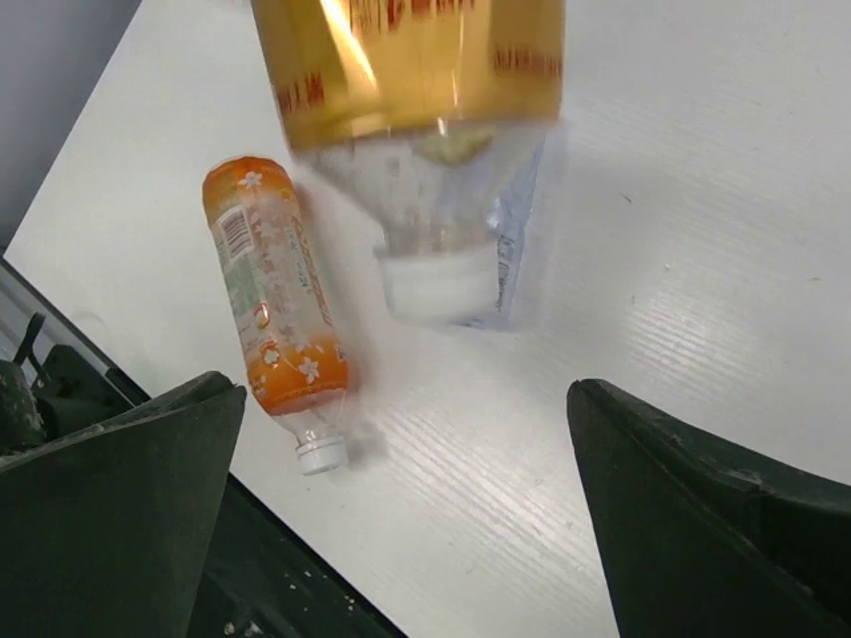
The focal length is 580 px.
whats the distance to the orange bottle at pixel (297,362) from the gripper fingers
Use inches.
8.3
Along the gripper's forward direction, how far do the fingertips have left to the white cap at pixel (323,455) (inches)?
3.0
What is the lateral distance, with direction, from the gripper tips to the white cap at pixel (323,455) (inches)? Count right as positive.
-2.0
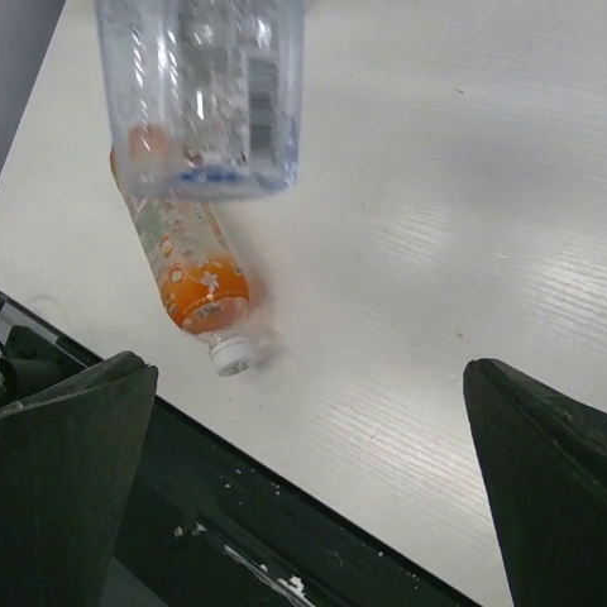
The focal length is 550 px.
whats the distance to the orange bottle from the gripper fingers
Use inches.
9.8
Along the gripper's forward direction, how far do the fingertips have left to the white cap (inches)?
5.4
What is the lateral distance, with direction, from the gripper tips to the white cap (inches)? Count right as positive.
-2.2
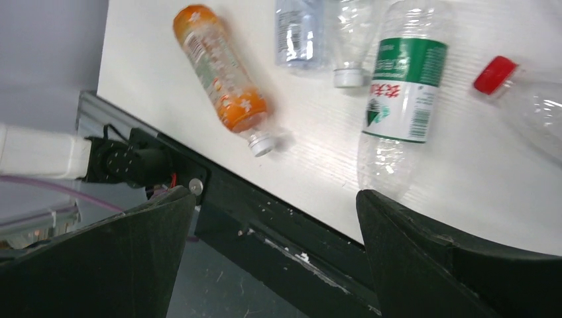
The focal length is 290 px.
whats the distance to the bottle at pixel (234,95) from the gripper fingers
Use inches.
9.0
